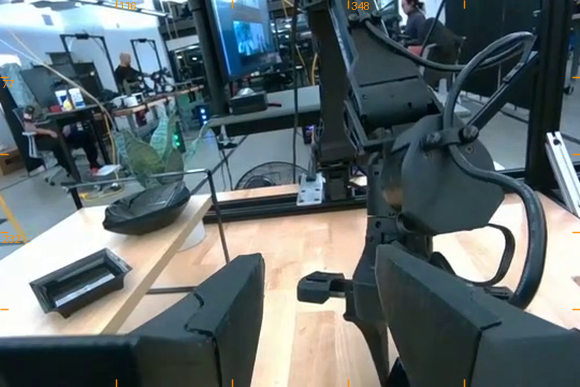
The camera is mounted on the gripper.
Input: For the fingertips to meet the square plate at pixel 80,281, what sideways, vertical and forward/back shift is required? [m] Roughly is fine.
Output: 0.16m to the left, then 0.09m down, then 0.13m forward
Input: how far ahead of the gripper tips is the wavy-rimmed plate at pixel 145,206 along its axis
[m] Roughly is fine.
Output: 0.24m
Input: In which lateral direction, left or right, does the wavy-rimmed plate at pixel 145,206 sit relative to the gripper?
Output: Left
